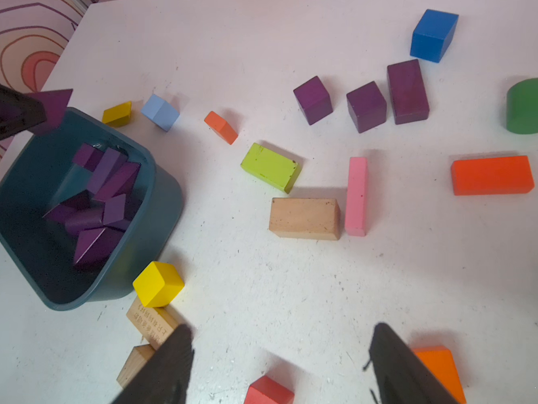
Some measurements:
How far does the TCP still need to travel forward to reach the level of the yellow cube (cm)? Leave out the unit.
13.5
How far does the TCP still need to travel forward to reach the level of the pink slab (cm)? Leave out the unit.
14.5
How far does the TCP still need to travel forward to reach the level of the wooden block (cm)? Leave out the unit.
14.2
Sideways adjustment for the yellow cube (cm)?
left 12.3
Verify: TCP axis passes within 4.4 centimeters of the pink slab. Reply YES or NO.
NO
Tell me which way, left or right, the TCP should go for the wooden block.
right
